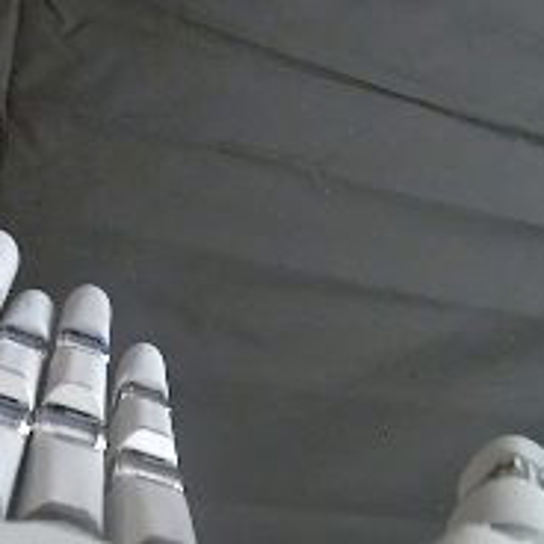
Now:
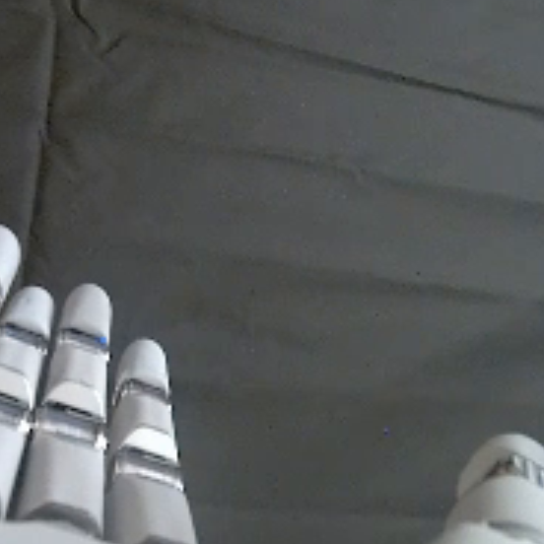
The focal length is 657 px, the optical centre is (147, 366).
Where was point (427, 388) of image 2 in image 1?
[372, 389]
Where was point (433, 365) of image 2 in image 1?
[379, 366]
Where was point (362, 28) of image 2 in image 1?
[326, 30]
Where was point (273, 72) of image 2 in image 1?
[236, 67]
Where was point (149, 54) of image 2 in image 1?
[113, 40]
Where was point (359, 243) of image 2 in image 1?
[313, 243]
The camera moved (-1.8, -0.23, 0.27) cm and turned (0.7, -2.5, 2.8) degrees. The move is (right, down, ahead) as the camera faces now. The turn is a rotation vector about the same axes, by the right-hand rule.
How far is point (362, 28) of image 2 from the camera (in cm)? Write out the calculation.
Match in image 1: (326, 30)
Lens distortion: small, but non-square pixels can throw off triangulation
Estimated depth ≈ 59.7 cm
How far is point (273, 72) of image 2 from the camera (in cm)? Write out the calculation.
Match in image 1: (236, 67)
Lens distortion: small, but non-square pixels can throw off triangulation
Estimated depth ≈ 58.1 cm
